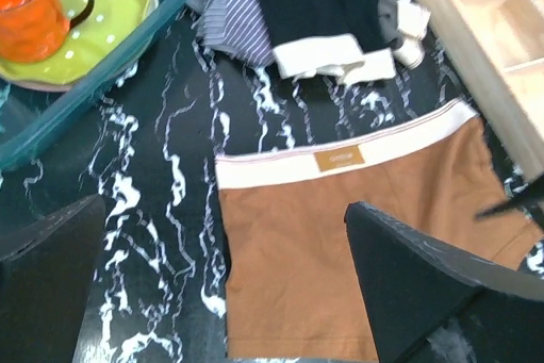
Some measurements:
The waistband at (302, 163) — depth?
45.0 cm
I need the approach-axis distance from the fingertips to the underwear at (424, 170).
20.7 cm
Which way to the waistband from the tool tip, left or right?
right
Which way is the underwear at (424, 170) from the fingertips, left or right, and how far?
right 21.5 cm
